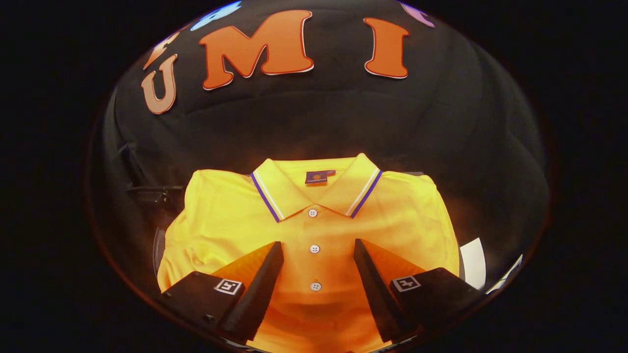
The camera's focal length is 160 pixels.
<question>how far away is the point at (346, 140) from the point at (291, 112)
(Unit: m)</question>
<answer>0.244 metres or so.</answer>
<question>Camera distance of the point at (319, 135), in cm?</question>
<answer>Around 57.2 centimetres.</answer>
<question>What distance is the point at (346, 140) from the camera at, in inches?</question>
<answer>Roughly 23.6 inches from the viewpoint.</answer>
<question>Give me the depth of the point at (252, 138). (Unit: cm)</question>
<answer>Maybe 55.8 centimetres.</answer>
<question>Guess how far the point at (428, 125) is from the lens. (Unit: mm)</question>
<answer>It's about 542 millimetres away.</answer>
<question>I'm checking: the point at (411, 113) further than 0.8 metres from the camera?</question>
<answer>No</answer>
